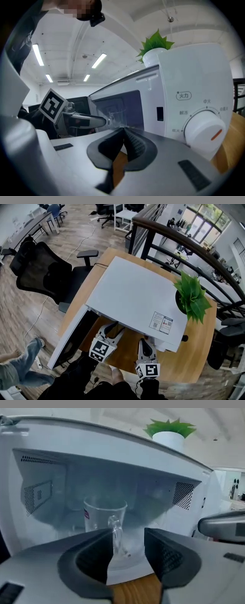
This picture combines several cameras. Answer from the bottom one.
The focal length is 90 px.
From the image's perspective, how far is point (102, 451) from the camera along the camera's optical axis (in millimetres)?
78

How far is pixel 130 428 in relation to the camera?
13.140 ft

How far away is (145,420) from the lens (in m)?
3.299

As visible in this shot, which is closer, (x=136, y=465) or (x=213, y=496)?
(x=136, y=465)

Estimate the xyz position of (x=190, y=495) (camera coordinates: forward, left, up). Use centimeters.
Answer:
(17.5, -14.9, 1.7)

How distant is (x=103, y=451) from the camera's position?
0.078m

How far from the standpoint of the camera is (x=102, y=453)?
0.079 meters

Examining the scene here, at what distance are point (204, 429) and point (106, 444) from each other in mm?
6271

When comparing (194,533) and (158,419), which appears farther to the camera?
(158,419)

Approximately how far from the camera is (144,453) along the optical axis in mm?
90

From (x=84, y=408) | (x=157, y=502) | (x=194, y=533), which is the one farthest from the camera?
(x=84, y=408)

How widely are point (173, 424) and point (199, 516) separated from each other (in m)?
0.269

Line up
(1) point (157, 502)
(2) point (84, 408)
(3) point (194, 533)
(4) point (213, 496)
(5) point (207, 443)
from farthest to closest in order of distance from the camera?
(5) point (207, 443) → (2) point (84, 408) → (1) point (157, 502) → (3) point (194, 533) → (4) point (213, 496)

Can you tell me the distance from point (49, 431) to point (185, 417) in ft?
17.240

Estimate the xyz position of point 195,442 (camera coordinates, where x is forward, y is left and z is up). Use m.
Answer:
(4.013, -4.724, 3.842)

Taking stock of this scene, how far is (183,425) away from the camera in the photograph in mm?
180

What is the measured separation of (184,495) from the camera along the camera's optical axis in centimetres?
18.9

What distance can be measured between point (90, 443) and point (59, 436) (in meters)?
0.031

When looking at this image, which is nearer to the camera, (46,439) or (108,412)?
(46,439)

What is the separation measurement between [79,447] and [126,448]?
4.6cm

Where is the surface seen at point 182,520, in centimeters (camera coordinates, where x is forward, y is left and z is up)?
(20.3, -14.1, -3.9)

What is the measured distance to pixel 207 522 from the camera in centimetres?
11.2

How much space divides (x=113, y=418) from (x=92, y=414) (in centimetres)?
301.6
